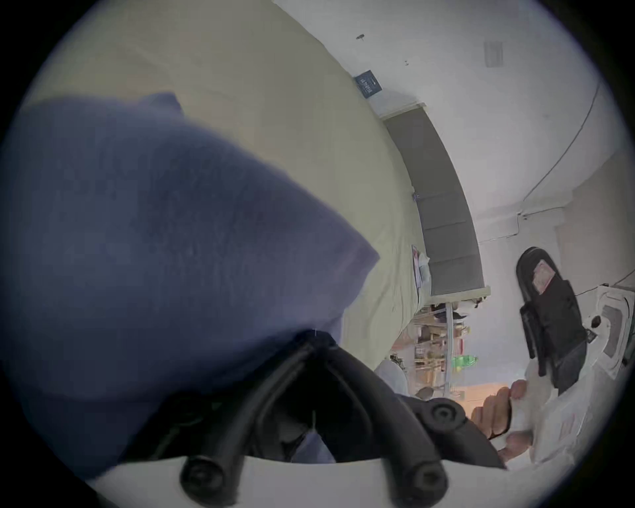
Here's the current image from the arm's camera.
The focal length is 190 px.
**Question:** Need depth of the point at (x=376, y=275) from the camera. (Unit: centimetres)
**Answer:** 29 cm

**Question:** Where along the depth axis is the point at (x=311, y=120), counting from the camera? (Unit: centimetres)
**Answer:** 20 cm

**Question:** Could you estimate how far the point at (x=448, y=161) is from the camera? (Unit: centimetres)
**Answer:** 76 cm

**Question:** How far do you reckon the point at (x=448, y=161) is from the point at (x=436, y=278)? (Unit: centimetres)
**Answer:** 63 cm

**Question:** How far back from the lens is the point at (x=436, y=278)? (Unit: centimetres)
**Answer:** 79 cm

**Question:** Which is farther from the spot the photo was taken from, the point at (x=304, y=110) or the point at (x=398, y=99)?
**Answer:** the point at (x=398, y=99)

